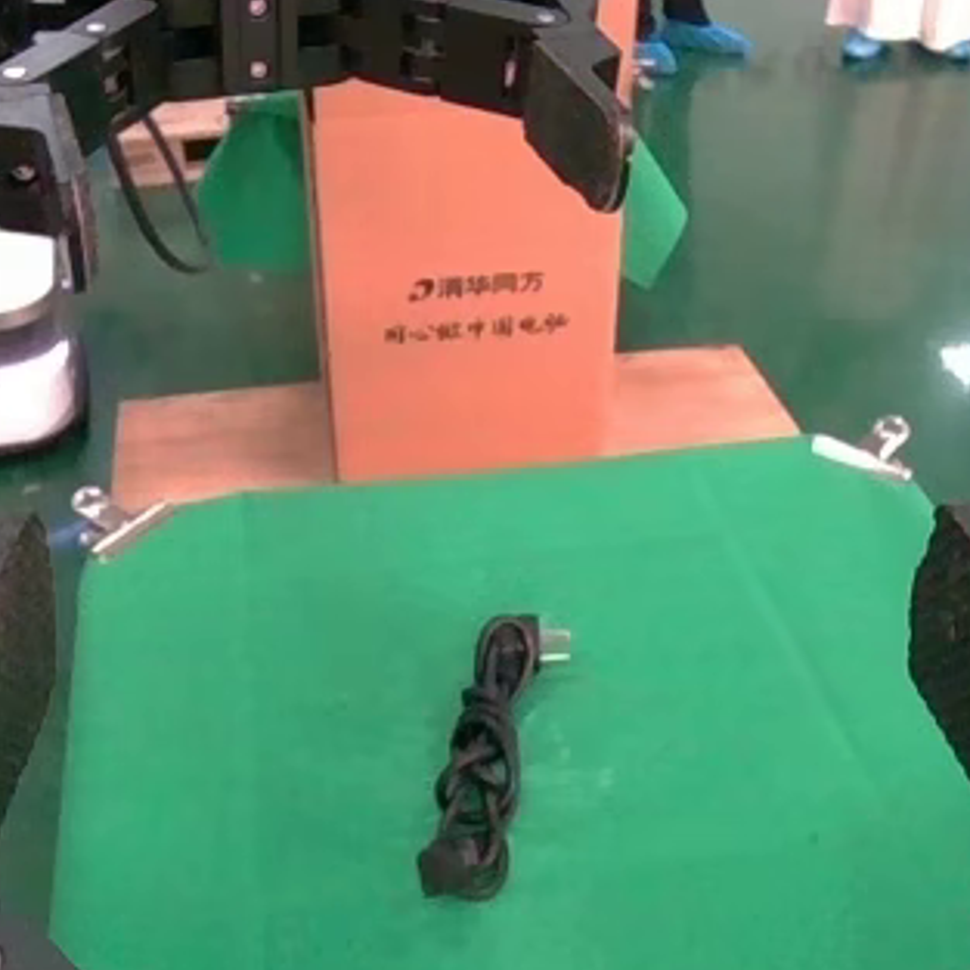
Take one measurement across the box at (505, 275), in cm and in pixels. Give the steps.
True size ~ 42.3 cm
Endpoints: (319, 284), (619, 271)
Size in the image = sqrt((619 - 319)**2 + (284 - 271)**2) = 300 px
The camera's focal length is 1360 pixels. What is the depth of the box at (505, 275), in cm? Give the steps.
Depth = focal length * true size / size in the image = 1360 * 42.3 / 300 = 191.8 cm
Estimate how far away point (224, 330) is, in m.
2.654
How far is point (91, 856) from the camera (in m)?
0.711
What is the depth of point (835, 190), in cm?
294.7
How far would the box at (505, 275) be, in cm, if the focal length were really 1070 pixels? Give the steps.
Depth = focal length * true size / size in the image = 1070 * 42.3 / 300 = 150.9 cm
